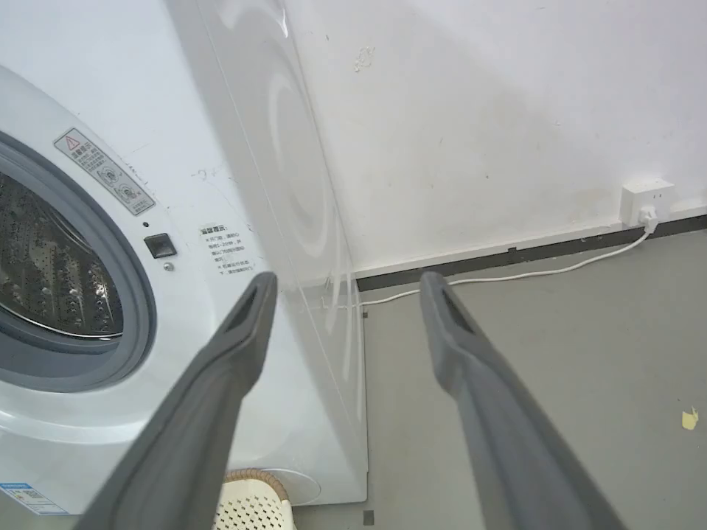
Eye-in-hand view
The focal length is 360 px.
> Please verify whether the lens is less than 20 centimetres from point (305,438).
Nope.
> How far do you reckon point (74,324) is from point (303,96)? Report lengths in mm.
~533 millimetres
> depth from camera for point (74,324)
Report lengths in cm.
52.3 centimetres from the camera.
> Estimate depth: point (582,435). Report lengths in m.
That's 0.572 metres.
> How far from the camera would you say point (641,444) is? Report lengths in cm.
53.9 centimetres.
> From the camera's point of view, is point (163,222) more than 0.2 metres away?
Yep.
